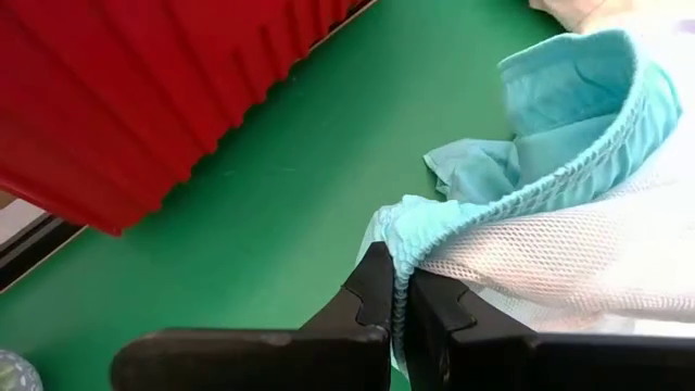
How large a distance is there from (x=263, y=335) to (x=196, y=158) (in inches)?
11.06

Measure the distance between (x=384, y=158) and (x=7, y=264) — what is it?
1.070ft

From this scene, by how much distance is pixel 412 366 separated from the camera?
0.082 meters

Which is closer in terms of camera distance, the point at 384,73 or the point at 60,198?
the point at 60,198

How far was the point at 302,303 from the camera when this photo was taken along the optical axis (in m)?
0.270

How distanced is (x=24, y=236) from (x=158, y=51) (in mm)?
219

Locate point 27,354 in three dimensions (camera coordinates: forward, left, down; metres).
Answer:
(0.260, 0.241, 0.116)

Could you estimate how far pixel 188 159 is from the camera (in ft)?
0.915

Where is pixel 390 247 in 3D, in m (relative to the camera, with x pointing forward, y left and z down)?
(0.096, -0.011, 0.013)

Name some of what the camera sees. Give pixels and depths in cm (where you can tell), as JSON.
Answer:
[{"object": "gathered turquoise waistband", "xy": [477, 206]}, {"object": "bin wall", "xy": [129, 88], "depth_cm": 20.0}]

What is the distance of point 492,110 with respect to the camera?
1.125ft

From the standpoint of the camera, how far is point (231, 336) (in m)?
0.035

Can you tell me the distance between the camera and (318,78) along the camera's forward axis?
1.207 ft

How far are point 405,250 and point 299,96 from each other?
301 millimetres

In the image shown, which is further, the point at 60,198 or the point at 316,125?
the point at 316,125

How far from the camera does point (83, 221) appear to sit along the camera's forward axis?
22.9 centimetres

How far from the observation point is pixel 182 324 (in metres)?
0.266
